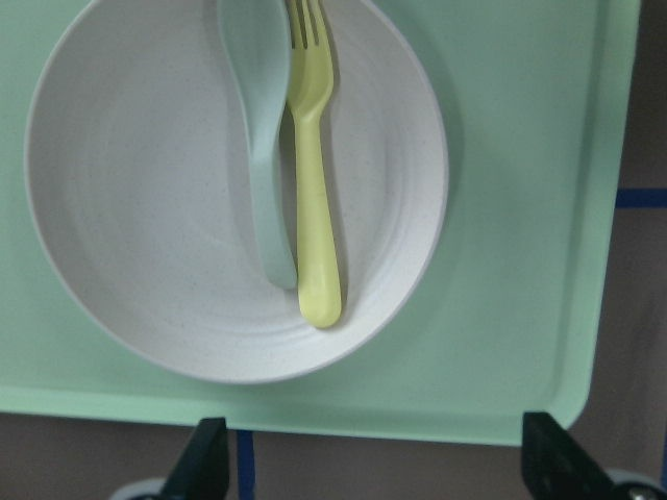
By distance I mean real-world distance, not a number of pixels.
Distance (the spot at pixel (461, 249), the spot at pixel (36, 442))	26.5 centimetres
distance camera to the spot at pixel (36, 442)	27.9 centimetres
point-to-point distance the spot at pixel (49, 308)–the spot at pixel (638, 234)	31.9 centimetres
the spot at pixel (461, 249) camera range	25.5 centimetres
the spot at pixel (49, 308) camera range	26.5 centimetres
